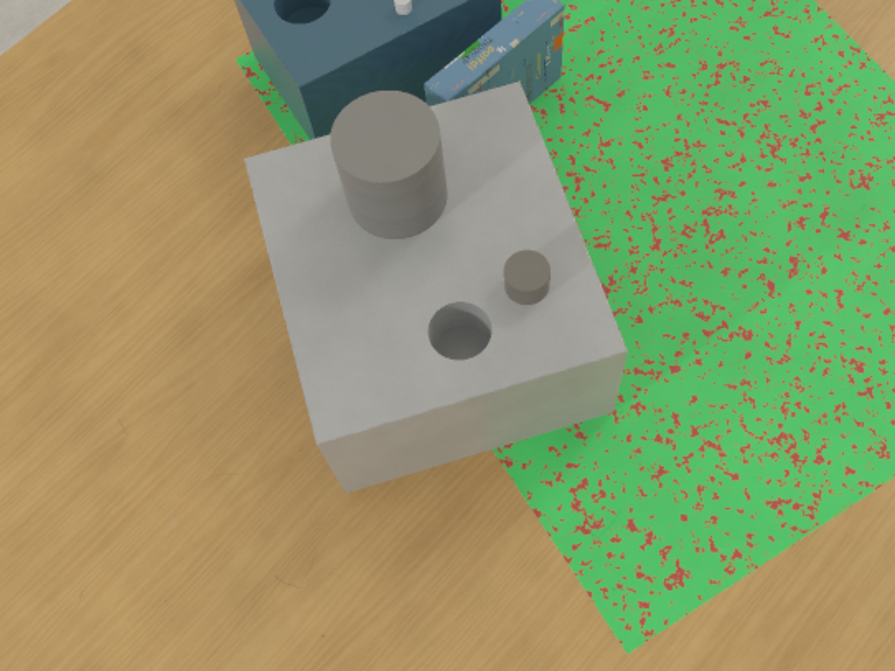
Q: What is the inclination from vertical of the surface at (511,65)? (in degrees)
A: 0
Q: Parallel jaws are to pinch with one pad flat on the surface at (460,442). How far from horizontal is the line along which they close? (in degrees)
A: 0
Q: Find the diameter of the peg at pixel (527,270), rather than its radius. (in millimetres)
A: 20
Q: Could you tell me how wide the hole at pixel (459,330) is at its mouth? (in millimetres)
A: 28
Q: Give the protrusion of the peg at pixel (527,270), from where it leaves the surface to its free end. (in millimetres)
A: 14
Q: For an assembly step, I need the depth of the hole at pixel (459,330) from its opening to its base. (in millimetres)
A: 27
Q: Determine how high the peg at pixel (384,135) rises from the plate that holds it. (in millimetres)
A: 48
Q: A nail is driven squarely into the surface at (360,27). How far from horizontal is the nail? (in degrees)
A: 90
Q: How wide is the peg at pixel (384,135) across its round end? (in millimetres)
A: 47
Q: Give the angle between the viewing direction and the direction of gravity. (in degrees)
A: 25
